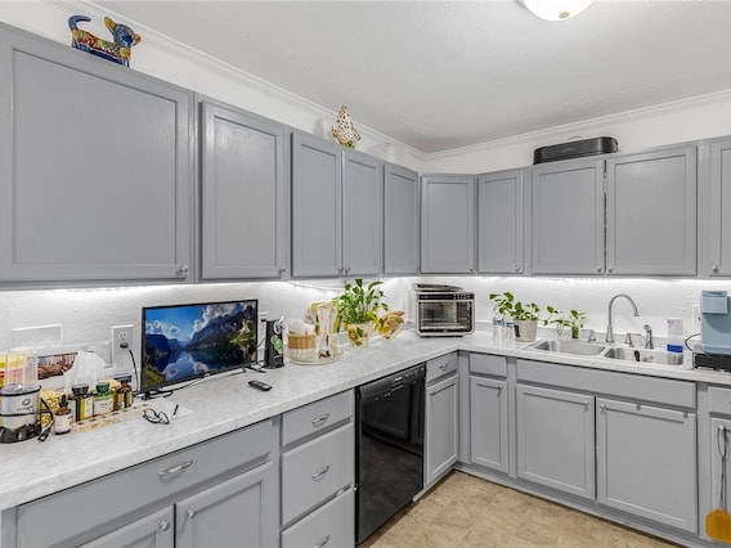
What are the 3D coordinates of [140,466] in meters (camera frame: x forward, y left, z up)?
(1.31, 0.73, -0.62)

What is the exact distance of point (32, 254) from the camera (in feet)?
4.60

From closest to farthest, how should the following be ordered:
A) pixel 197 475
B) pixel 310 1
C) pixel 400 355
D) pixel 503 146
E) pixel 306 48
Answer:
pixel 197 475 < pixel 310 1 < pixel 306 48 < pixel 400 355 < pixel 503 146

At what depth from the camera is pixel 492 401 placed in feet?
9.49

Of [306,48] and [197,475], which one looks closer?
[197,475]

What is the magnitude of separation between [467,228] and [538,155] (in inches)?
31.4

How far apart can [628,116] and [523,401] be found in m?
2.27

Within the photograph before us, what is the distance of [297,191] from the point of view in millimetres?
2331

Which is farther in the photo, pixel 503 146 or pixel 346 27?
pixel 503 146

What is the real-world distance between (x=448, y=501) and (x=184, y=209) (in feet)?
8.00

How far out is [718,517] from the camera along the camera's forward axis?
82.3 inches

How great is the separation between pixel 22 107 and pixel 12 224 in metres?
0.40

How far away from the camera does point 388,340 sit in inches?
125

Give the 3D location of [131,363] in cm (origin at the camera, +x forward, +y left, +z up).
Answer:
(194, 112, -43)

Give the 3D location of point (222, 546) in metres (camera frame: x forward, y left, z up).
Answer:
(1.52, 0.54, -1.03)

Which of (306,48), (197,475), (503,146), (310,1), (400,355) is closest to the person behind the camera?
(197,475)

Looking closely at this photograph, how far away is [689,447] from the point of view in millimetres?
2204

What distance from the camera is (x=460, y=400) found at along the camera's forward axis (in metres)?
3.02

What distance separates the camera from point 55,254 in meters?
1.45

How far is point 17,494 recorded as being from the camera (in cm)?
106

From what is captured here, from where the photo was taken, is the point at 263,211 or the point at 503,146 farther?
the point at 503,146

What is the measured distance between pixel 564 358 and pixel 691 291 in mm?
1071

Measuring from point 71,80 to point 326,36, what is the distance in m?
1.15
